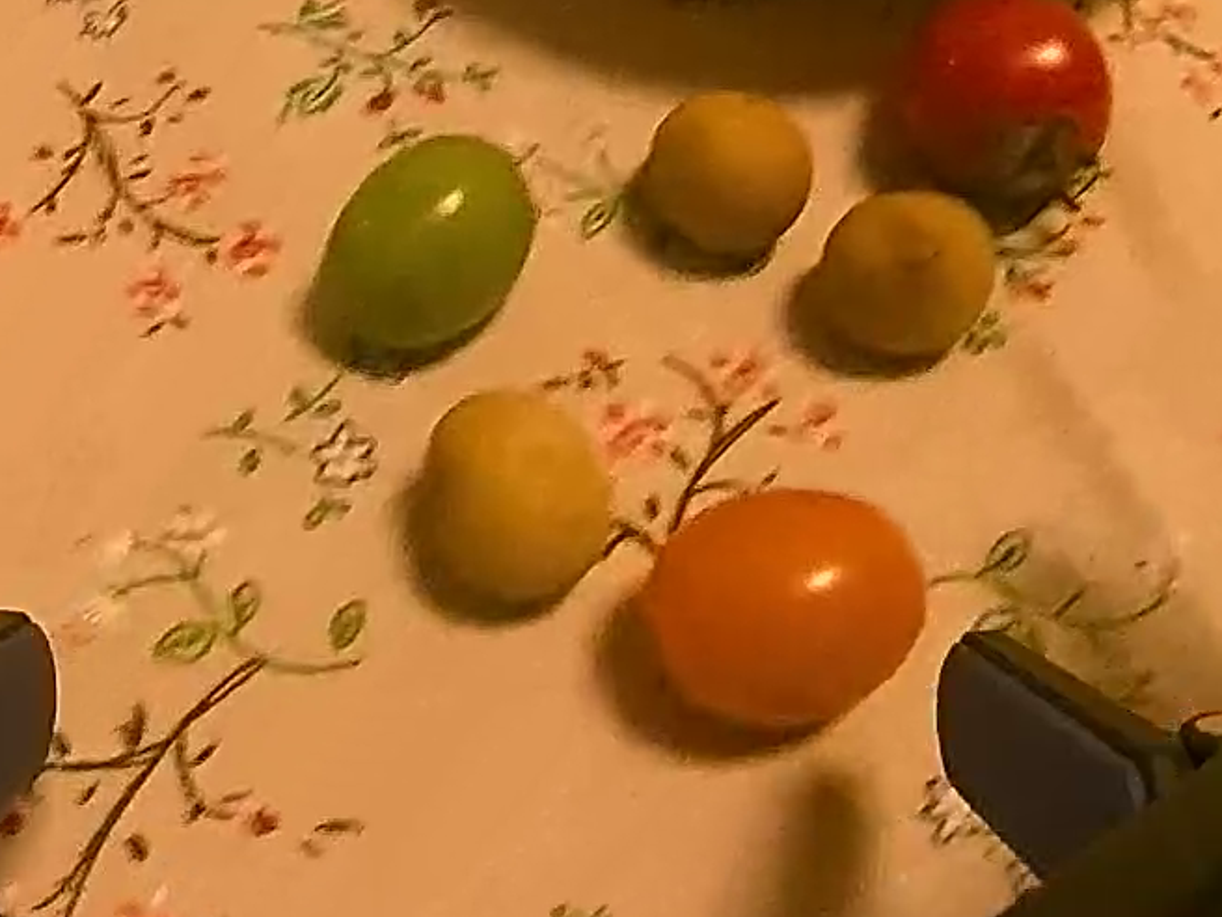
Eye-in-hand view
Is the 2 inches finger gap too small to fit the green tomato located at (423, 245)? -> no
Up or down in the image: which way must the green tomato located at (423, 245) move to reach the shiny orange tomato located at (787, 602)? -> down
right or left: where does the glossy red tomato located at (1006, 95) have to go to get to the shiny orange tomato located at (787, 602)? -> left
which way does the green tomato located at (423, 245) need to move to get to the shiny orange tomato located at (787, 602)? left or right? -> right
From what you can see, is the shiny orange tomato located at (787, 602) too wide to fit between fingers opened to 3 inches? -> no
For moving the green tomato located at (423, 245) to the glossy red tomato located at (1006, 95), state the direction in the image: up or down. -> up
